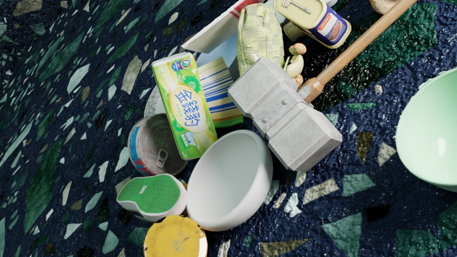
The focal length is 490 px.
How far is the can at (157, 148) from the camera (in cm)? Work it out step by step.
Endpoints: (145, 117), (173, 175)
Real size ≈ 13.2 cm
Size in pixels = √((173 - 145)² + (175 - 117)²) = 64 px
Distance = focal length × real size / size in pixels = 490 × 13.2 / 64 = 101.1 cm
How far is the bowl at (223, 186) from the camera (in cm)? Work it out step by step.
Endpoints: (229, 133), (229, 229)
Real size ≈ 15.9 cm
Size in pixels = 229 - 133 = 96 px
Distance = focal length × real size / size in pixels = 490 × 15.9 / 96 = 81.2 cm
